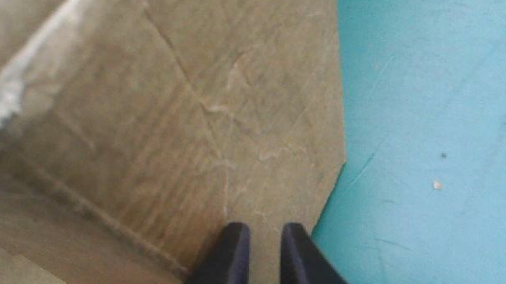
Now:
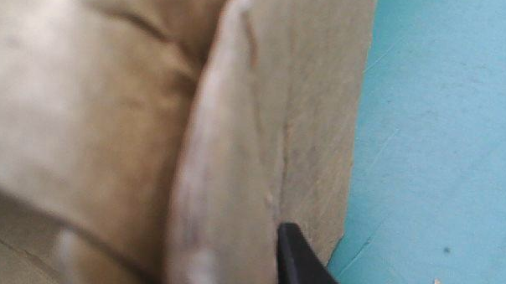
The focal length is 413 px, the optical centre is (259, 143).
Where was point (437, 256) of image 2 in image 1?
[435, 162]
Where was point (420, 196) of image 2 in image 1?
[417, 112]
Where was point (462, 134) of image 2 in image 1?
[452, 53]
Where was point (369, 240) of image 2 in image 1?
[372, 156]
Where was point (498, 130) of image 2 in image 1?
[485, 45]
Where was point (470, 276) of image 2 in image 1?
[466, 175]
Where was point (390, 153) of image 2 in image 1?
[388, 79]
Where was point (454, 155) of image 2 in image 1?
[446, 73]
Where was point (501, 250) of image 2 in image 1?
[493, 150]
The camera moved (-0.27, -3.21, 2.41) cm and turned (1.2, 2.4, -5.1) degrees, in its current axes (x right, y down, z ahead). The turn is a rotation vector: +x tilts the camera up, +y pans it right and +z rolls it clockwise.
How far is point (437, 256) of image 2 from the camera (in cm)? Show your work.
Match in image 1: (435, 162)
Lens distortion: small
Without the rotation = (435, 162) rotated by (-1.2, -2.4, 5.1) degrees = (412, 185)
Disparity in y = 185 − 256 = -71 px
Pixels from centre = 185 − 143 = 42 px
Depth = (focal length × move down − pixels from centre × move ahead) / disparity = (413 × (-3.21) − 42 × 2.41) / (-71) = (-1325.73 − 101.22) / (-71) = -1426.95 / (-71) = 20.1 cm
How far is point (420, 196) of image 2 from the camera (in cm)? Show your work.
Match in image 1: (417, 112)
Lens distortion: small
Without the rotation = (417, 112) rotated by (-1.2, -2.4, 5.1) degrees = (399, 134)
Disparity in y = 134 − 196 = -62 px
Pixels from centre = 134 − 143 = -9 px
Depth = (focal length × move down − pixels from centre × move ahead) / disparity = (413 × (-3.21) − (-9) × 2.41) / (-62) = (-1325.73 − (-21.69)) / (-62) = -1304.04 / (-62) = 21.0 cm
